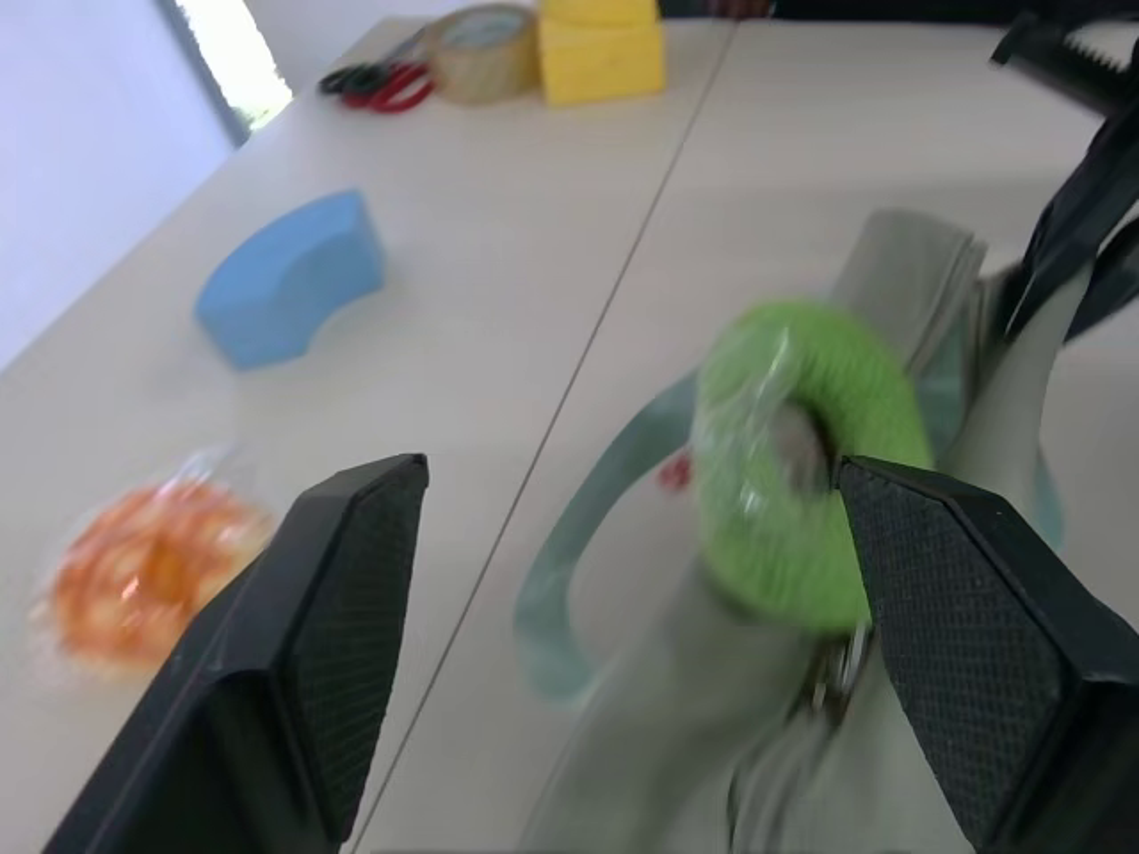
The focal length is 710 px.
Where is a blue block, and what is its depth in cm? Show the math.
Pixel: (314, 258)
Edges: (217, 346), (368, 216)
Apparent size = sqrt((368 - 217)**2 + (346 - 216)**2) = 199 px
Physical size ~ 12.6 cm
Depth = focal length * physical size / apparent size = 710 * 12.6 / 199 = 45.0 cm
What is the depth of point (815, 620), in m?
0.134
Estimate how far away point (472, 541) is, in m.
0.337
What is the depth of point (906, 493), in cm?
8.4
